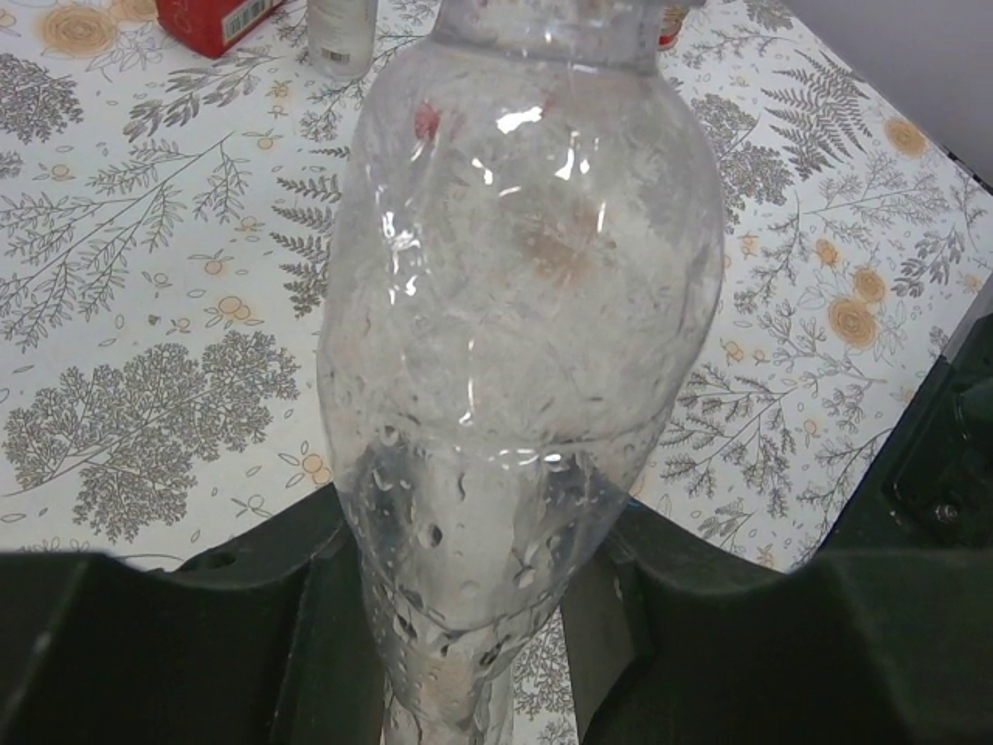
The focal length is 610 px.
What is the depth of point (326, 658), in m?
0.073
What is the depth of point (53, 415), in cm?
27.9
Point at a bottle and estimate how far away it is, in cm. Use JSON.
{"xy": [339, 24], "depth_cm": 34.9}
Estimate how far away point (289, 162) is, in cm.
35.8
